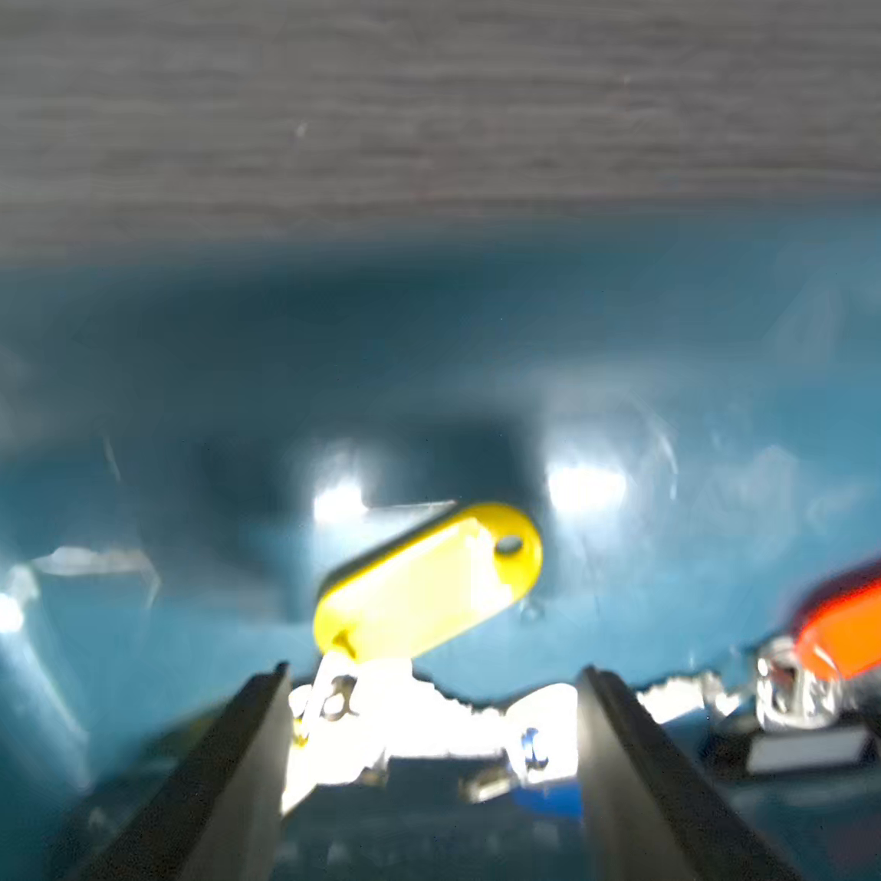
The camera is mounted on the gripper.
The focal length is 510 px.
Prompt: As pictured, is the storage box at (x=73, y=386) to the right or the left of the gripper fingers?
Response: left

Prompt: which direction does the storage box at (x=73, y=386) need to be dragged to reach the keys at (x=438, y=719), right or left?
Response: right

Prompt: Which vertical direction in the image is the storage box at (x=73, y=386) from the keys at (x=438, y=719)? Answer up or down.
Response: up

